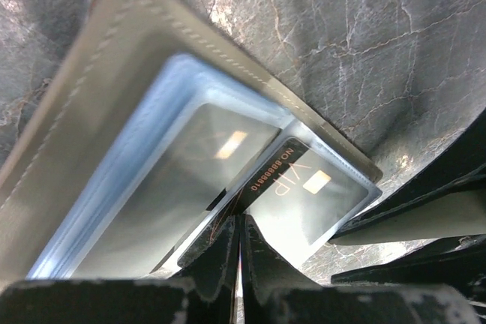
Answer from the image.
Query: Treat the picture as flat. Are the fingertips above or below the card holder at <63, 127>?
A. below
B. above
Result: A. below
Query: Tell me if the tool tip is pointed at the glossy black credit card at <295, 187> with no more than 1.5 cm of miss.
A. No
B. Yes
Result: A. No
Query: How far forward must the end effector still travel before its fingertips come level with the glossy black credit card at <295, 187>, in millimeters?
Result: 12 mm
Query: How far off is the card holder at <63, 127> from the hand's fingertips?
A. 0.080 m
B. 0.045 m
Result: A. 0.080 m
